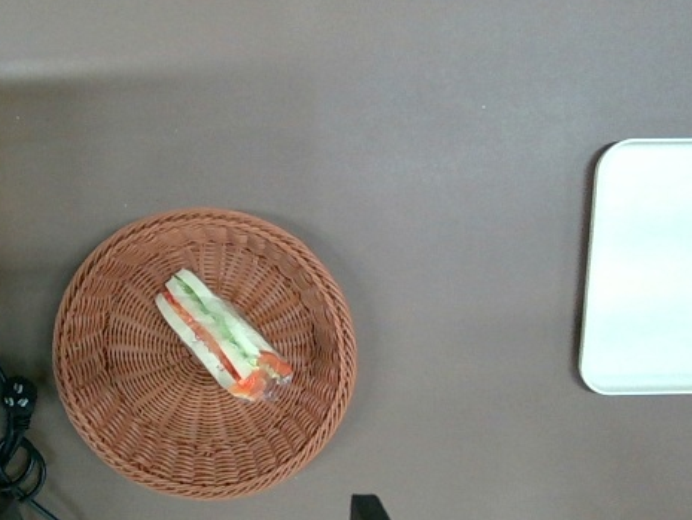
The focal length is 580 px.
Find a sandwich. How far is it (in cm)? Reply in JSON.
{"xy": [222, 335], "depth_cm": 50.2}
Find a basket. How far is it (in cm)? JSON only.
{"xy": [188, 479], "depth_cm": 58.2}
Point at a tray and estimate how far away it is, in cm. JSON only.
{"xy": [664, 270], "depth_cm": 59.1}
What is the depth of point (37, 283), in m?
0.597
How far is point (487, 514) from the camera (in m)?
0.637
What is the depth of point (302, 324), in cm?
58.8
